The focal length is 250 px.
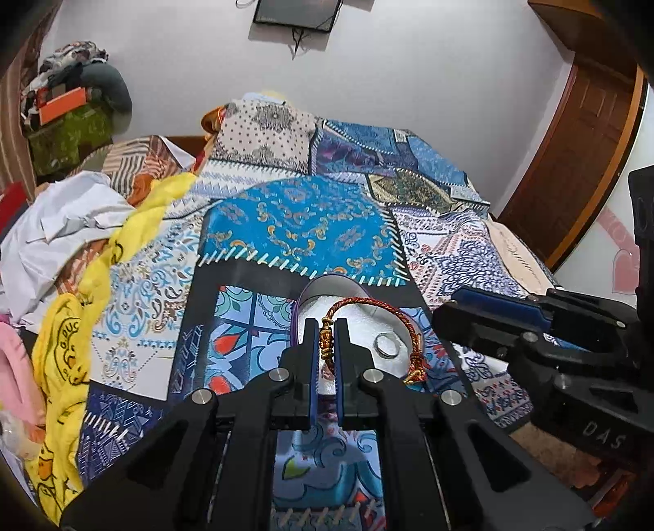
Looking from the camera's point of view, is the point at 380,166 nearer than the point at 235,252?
No

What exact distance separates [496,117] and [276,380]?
6.826 ft

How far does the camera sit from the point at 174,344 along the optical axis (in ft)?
0.54

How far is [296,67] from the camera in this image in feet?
3.39

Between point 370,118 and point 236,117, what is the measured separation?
109.9 cm

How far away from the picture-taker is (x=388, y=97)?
121.9 centimetres

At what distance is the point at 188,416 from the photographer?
5.4cm

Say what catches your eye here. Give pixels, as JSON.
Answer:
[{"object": "red-and-gold braided cord bracelet", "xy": [370, 304]}, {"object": "round white-lined jewelry dish", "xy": [352, 292]}]

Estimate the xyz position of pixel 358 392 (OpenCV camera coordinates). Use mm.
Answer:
(10, 42, 74)

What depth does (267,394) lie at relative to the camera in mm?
69

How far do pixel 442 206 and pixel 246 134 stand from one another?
1.495 ft

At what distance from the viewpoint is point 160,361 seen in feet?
0.51

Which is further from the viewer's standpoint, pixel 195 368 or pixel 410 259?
pixel 410 259

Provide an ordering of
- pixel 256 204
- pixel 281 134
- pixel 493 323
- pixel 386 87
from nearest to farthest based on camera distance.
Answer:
pixel 493 323, pixel 256 204, pixel 281 134, pixel 386 87

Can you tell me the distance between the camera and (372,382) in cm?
7.4

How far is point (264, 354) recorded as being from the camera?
169 millimetres

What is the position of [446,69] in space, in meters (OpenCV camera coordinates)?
(0.730, -1.192, 1.069)
